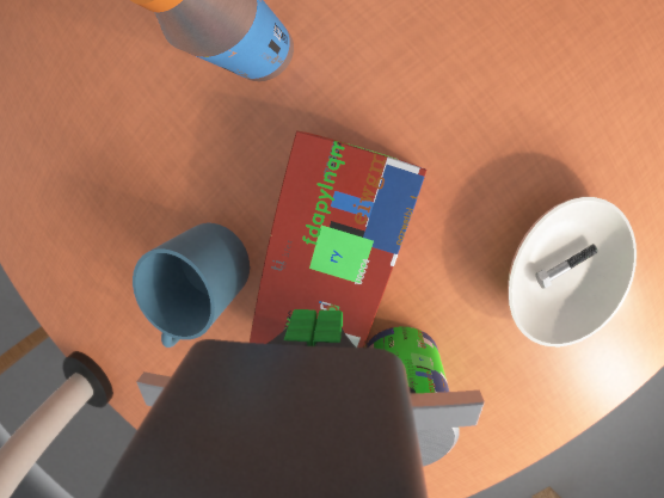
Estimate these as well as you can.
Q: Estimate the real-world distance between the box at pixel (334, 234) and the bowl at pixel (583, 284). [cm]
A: About 24.5 cm, straight-line.
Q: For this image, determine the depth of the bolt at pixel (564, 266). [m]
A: 0.248 m or so.
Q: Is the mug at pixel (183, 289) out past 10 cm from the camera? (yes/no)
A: yes
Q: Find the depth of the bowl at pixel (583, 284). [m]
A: Somewhere near 0.262 m.
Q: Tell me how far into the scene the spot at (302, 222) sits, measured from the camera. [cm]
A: Close to 23.6 cm.
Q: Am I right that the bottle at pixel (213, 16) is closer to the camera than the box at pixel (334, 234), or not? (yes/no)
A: yes
